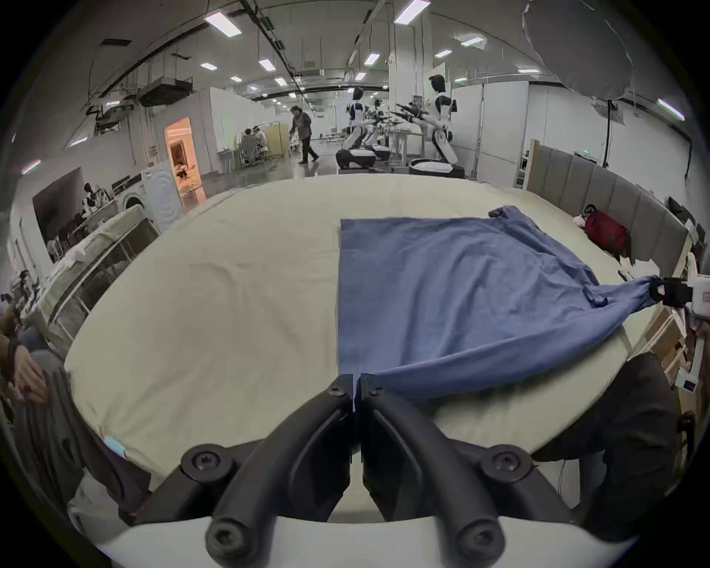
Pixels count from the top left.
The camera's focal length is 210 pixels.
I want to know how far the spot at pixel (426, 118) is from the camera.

1802 mm

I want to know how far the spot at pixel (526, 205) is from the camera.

732 mm

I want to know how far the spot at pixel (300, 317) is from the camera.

275 mm

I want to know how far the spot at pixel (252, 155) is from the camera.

5251 mm

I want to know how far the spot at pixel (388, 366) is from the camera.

211 mm

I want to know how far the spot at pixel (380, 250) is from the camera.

384 mm

